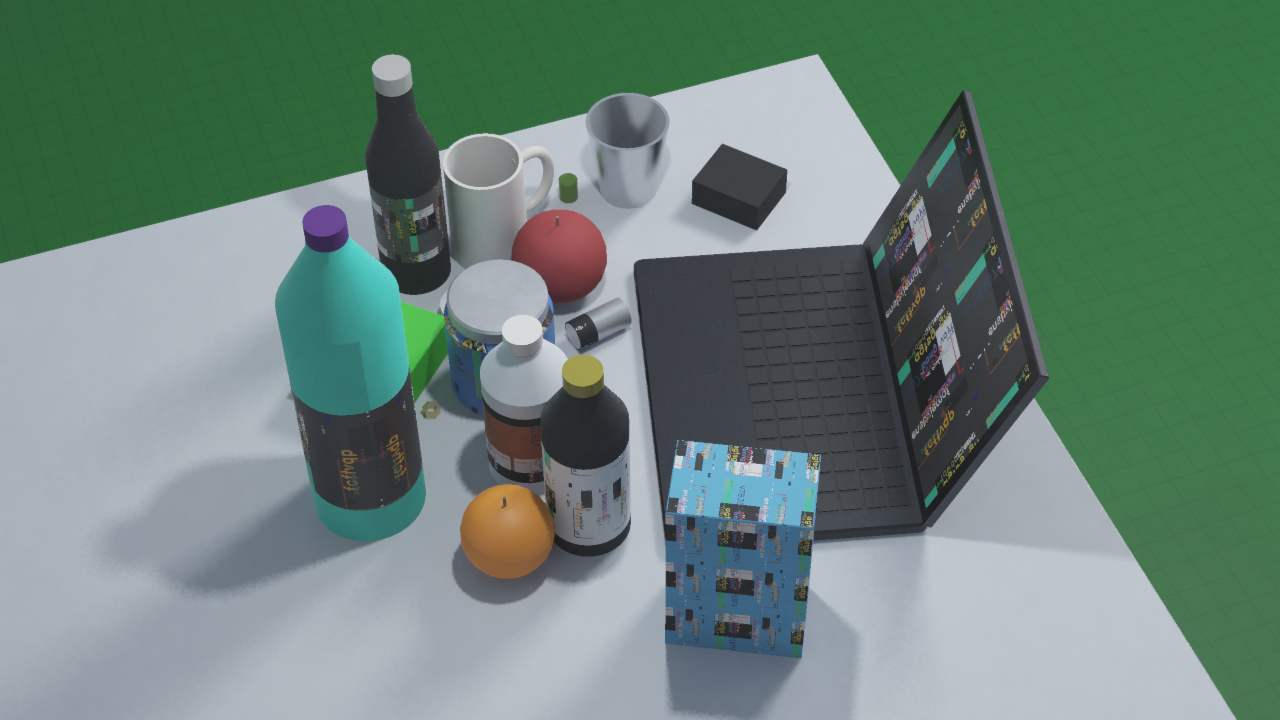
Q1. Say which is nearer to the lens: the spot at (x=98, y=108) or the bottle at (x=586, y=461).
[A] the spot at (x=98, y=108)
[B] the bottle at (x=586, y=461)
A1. B

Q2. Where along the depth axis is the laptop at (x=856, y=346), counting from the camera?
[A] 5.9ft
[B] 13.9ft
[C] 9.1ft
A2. A

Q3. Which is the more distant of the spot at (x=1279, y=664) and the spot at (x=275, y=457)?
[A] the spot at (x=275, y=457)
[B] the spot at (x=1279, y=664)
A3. B

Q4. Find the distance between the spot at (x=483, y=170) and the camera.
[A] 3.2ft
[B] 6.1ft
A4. B

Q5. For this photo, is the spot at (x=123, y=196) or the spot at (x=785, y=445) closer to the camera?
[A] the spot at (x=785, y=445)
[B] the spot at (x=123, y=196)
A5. A

